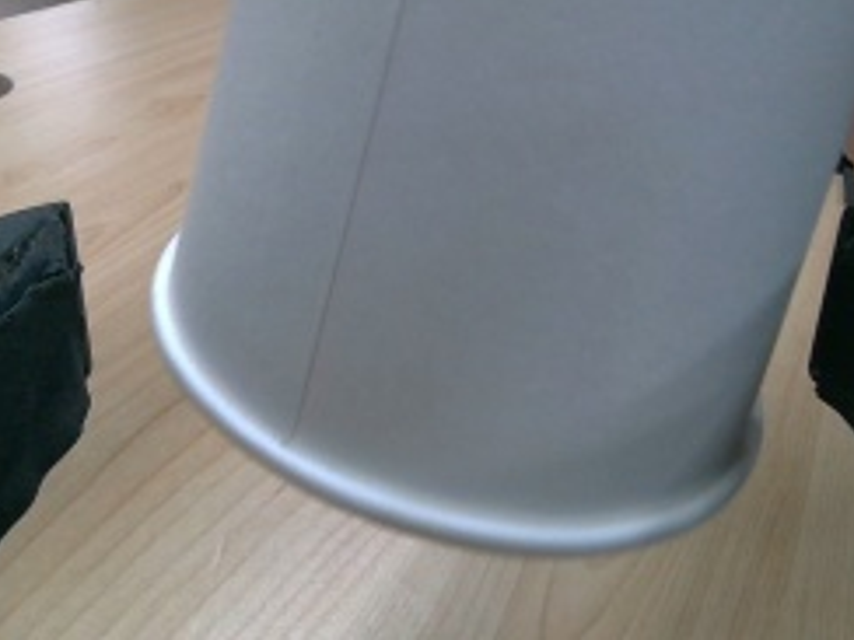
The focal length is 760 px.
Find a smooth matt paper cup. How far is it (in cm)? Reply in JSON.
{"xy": [537, 152], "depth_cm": 7.6}
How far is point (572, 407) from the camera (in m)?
0.084
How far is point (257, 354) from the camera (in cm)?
9.0
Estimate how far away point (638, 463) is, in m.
0.088
